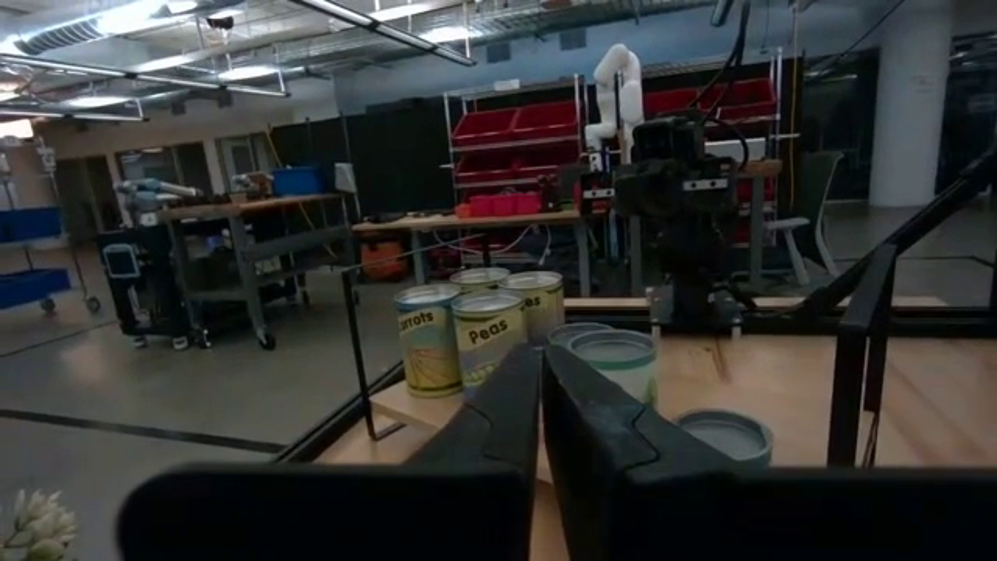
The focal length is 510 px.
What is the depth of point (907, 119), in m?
4.158
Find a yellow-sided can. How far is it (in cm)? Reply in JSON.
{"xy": [538, 285], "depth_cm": 49.4}
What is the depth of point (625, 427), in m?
0.069
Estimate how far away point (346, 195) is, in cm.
434.5
